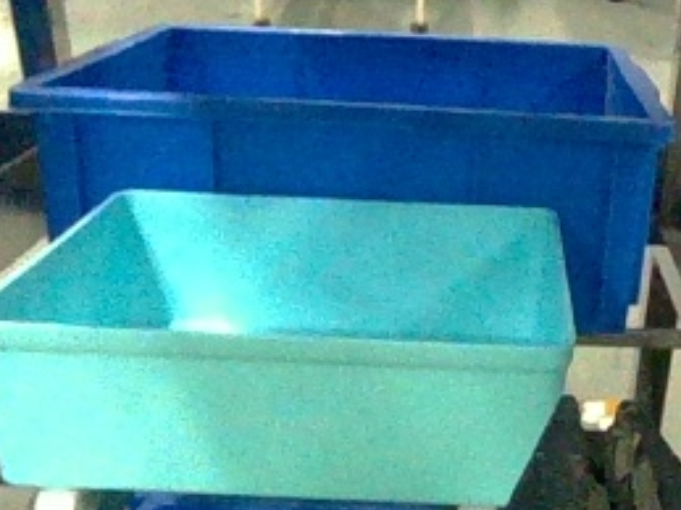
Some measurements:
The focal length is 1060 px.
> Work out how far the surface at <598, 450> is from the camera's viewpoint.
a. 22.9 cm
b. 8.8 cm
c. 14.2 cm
b
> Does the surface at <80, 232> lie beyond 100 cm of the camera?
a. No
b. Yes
a
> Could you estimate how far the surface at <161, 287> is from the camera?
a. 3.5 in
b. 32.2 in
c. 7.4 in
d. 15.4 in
b
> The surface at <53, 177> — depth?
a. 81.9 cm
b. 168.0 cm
a
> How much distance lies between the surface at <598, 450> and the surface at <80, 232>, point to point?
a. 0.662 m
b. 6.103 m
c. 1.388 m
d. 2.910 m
a
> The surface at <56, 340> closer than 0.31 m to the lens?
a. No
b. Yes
a
